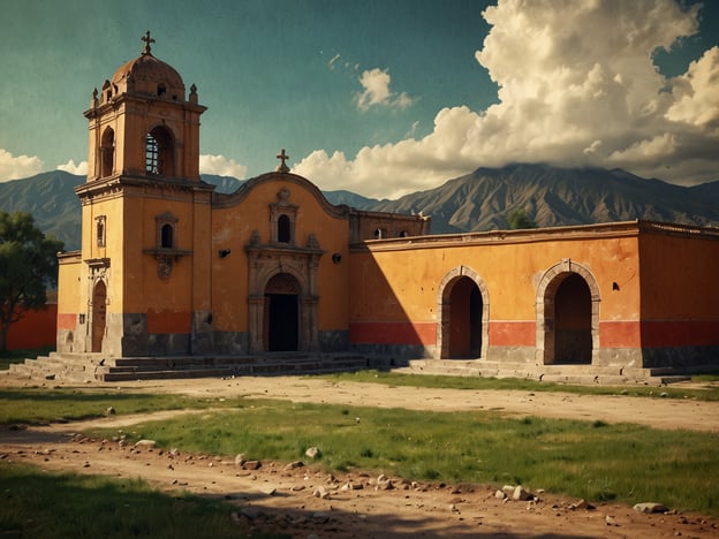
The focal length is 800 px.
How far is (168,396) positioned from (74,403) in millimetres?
2538

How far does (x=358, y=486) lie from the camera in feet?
31.3

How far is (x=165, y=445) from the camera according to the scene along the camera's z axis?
40.5 ft

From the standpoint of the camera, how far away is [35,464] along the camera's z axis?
1061 cm

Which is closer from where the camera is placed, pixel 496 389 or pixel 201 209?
pixel 496 389

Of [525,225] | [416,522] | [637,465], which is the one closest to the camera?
[416,522]

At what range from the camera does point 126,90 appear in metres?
28.4

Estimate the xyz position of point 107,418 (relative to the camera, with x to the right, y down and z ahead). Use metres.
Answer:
(-4.90, 2.91, 15.62)

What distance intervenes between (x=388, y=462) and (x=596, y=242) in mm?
17039

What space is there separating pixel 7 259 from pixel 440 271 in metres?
19.9

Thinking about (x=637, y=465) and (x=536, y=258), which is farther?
(x=536, y=258)

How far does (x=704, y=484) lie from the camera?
8930mm

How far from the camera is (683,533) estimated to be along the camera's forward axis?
24.5 feet

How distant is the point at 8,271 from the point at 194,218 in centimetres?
1223

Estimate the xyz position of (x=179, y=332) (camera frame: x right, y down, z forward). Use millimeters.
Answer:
(-6412, 2233, 28516)

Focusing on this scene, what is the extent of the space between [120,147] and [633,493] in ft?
76.8

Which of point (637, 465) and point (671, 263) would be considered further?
point (671, 263)

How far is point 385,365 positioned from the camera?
1222 inches

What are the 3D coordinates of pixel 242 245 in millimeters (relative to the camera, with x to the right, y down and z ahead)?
(-4478, -904, 30703)

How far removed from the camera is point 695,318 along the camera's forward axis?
2652 cm

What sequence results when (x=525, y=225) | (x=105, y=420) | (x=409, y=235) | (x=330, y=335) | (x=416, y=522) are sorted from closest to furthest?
1. (x=416, y=522)
2. (x=105, y=420)
3. (x=330, y=335)
4. (x=409, y=235)
5. (x=525, y=225)

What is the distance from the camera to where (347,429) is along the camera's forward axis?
1341cm

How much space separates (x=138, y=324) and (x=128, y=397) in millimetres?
8531
